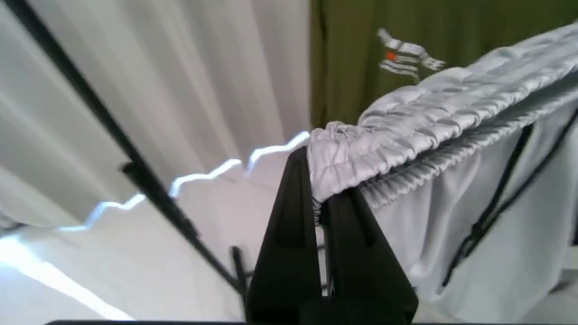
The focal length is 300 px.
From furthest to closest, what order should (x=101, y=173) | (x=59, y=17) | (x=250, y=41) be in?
1. (x=101, y=173)
2. (x=250, y=41)
3. (x=59, y=17)

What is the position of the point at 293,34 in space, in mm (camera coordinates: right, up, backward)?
(24, 487, -1110)

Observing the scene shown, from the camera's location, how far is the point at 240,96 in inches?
49.09

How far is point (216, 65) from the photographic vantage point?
3.633ft

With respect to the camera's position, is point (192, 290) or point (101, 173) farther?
point (101, 173)

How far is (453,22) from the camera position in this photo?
45.1 cm

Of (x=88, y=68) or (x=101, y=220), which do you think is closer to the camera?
(x=88, y=68)

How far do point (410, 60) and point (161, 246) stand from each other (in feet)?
3.791

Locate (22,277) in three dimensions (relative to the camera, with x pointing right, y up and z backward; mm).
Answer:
(-1106, -478, -1221)

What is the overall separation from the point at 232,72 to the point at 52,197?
918 millimetres

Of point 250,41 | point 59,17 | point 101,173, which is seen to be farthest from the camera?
point 101,173

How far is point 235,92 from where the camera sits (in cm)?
122.6

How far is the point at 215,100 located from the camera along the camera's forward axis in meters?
1.195

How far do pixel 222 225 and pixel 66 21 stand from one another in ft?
2.884

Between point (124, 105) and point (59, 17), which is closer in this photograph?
point (59, 17)

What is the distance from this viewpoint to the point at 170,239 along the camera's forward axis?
1.245m

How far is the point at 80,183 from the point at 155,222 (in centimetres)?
36.5

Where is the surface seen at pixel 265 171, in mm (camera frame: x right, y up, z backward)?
(-103, -41, -1420)

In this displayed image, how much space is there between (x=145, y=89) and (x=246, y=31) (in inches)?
16.85

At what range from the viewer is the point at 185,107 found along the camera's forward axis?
1.188 metres

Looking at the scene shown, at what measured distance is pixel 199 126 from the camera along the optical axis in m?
1.272

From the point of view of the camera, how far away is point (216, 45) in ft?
3.468

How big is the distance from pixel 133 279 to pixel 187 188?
17.87 inches
